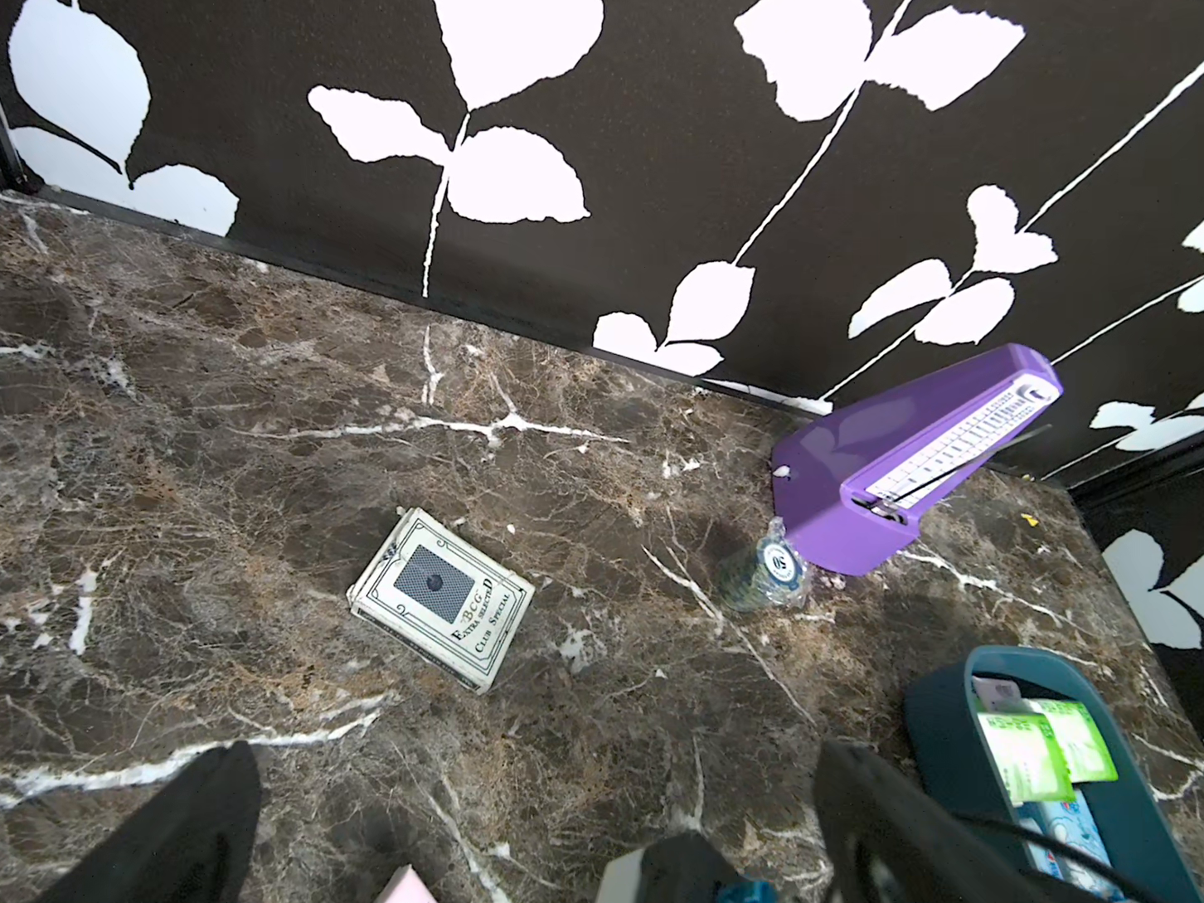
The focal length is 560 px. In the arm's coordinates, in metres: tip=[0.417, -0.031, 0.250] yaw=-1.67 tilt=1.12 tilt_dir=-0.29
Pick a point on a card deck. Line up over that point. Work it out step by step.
Card deck: at (444, 599)
Going straight down, the gripper lands at: (366, 840)
Gap right in the image ≈ 0.020 m
Gap up in the image ≈ 0.110 m
Image right, in the arm's axes = (cos(yaw), sin(yaw)) = (cos(-1.67), sin(-1.67)) = (-0.099, -0.995)
Image up, in the arm's axes = (-sin(yaw), cos(yaw)) = (0.995, -0.099)
Move = gap right × image right + gap up × image up = 0.020 × (-0.099, -0.995) + 0.110 × (0.995, -0.099) = (0.107, -0.031) m
Target = tip + move = (0.417, -0.031) + (0.107, -0.031) = (0.524, -0.062) m
Distance to move = √(0.107² + (-0.031)²) = 0.111 m
Lined up already (within 0.02 m)? 0.111 ≥ 0.02, so no
